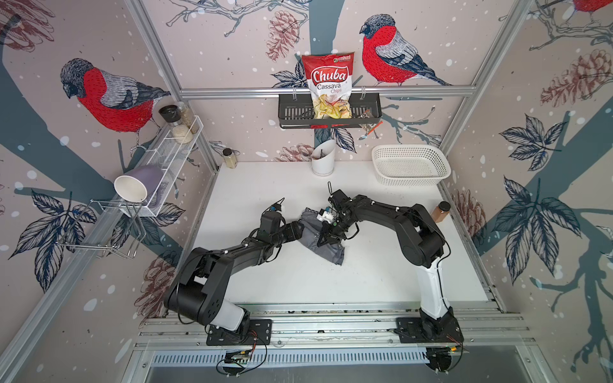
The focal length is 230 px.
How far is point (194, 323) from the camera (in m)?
0.45
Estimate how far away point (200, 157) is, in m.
1.16
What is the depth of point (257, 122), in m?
1.10
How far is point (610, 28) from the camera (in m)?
0.53
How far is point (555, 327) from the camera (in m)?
0.68
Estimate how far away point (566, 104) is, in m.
0.62
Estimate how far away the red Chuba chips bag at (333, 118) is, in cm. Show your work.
Edges: (315, 118), (351, 117)
True size: about 14.1 cm
Apparent size = sqrt((351 - 315)^2 + (118 - 117)^2) = 36 px
Depth = focal length * true size / apparent size = 230 * 14.1 / 36 = 90.1 cm
